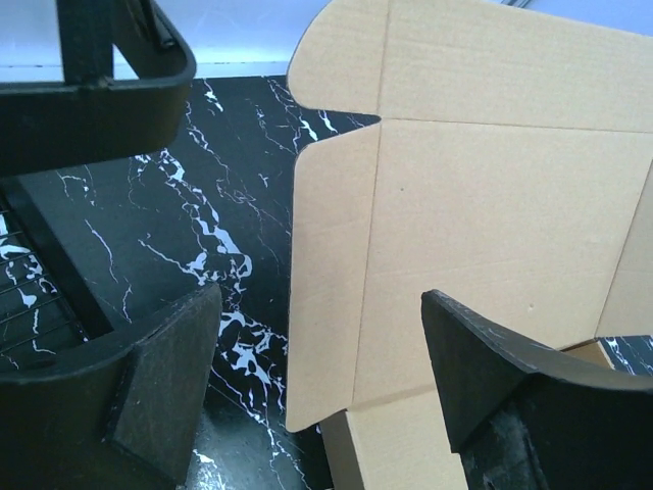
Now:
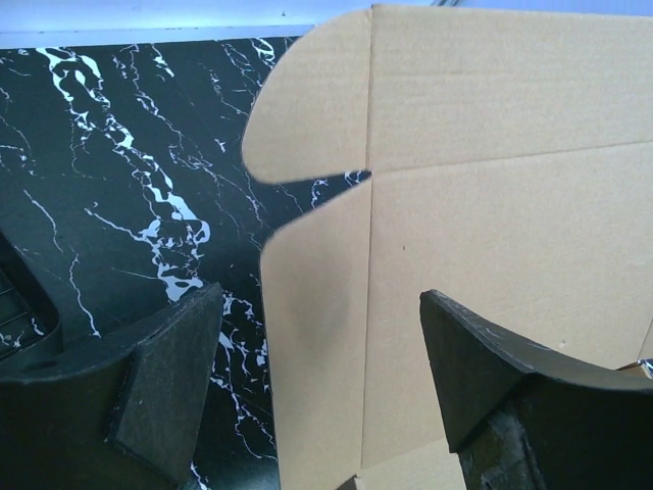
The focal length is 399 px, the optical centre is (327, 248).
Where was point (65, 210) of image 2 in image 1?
[121, 241]
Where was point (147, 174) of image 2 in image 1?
[196, 206]
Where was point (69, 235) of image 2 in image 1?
[124, 265]
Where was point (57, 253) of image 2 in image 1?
[113, 283]
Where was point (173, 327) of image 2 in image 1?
on the gripper
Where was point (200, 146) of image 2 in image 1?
[245, 180]
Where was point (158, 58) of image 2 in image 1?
[209, 93]
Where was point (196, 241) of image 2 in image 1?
[239, 275]
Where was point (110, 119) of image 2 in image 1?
[164, 152]
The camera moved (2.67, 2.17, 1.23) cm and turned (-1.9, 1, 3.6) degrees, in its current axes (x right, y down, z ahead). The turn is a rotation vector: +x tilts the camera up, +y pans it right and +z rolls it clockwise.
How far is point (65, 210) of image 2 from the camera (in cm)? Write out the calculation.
Match in image 1: (121, 241)
Lens distortion: small
Without the rotation = (121, 241) rotated by (1.9, -1, -3.6) degrees = (112, 241)
Shift in x = 112 - 65 = 47 px
Pixels from centre = 112 - 327 = -215 px
Depth = (focal length × move right - pixels from centre × move ahead) / shift = (399 × 2.67 - (-215) × 1.23) / 47 = (1065.33 - (-264.45)) / 47 = 1329.78 / 47 = 28.3 cm
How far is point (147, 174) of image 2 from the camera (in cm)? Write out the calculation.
Match in image 1: (196, 206)
Lens distortion: small
Without the rotation = (196, 206) rotated by (1.9, -1, -3.6) degrees = (185, 201)
Shift in x = 185 - 147 = 38 px
Pixels from centre = 185 - 327 = -142 px
Depth = (focal length × move right - pixels from centre × move ahead) / shift = (399 × 2.67 - (-142) × 1.23) / 38 = (1065.33 - (-174.66)) / 38 = 1239.99 / 38 = 32.6 cm
